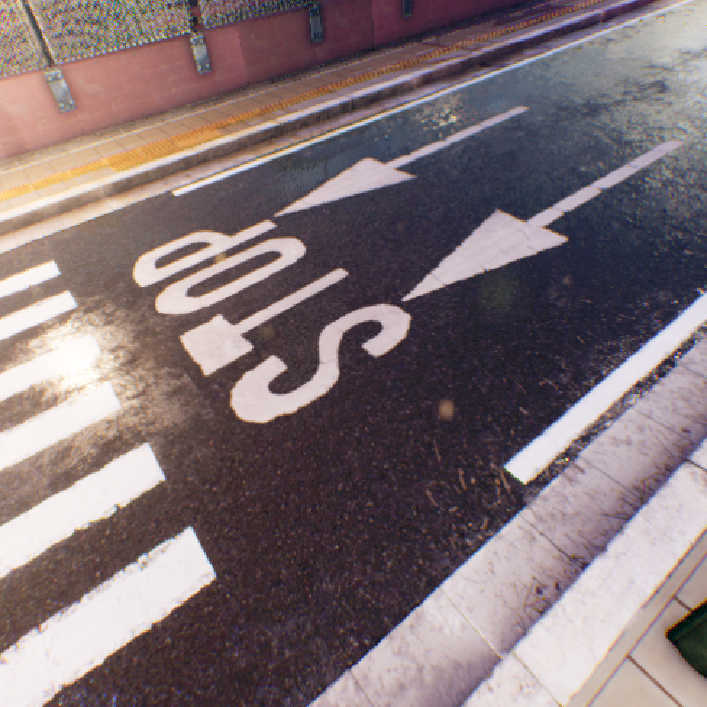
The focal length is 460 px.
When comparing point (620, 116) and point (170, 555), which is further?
point (620, 116)

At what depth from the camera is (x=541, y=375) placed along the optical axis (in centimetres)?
329

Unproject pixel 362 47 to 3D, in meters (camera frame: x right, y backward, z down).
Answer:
(0.18, -9.13, -6.29)

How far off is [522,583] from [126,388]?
2.84 metres

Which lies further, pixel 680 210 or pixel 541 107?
pixel 541 107

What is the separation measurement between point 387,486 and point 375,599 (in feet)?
1.97

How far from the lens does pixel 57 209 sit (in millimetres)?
5383

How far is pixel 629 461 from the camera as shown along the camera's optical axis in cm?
280

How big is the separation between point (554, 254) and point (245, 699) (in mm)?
3955

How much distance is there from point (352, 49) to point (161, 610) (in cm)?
1005

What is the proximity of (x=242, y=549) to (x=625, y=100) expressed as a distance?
7814 millimetres

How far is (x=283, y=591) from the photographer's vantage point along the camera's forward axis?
2392mm

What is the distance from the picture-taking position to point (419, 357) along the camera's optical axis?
3.47m

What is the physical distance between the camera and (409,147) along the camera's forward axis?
622 centimetres

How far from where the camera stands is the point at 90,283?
442 centimetres

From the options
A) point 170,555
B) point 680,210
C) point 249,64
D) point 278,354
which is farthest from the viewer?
point 249,64

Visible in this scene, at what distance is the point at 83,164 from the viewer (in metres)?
6.15

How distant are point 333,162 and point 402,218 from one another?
1.77 meters

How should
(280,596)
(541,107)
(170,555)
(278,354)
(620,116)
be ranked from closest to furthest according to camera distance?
(280,596) < (170,555) < (278,354) < (620,116) < (541,107)

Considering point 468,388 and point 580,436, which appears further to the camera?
point 468,388

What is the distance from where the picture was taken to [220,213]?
207 inches

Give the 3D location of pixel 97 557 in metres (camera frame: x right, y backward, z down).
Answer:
(-1.42, -2.54, 1.12)

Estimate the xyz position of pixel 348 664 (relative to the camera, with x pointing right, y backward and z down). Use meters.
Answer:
(-0.03, -2.18, 1.38)
